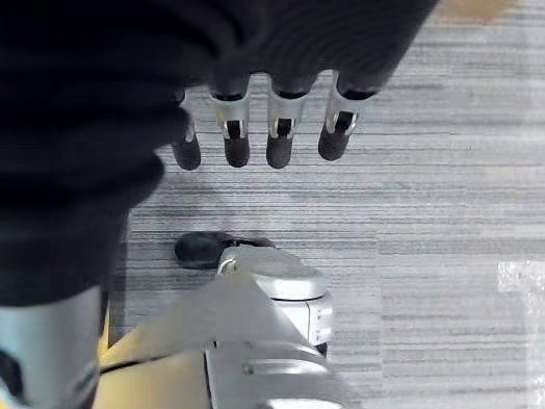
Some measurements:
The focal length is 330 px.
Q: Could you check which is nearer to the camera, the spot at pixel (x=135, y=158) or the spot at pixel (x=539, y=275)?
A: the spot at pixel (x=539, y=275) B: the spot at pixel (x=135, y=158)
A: B
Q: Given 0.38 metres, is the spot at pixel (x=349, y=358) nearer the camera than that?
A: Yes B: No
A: B
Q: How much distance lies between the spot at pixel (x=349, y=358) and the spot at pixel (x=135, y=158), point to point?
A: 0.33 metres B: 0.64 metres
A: B
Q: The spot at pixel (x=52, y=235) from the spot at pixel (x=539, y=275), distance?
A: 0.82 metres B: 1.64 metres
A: A
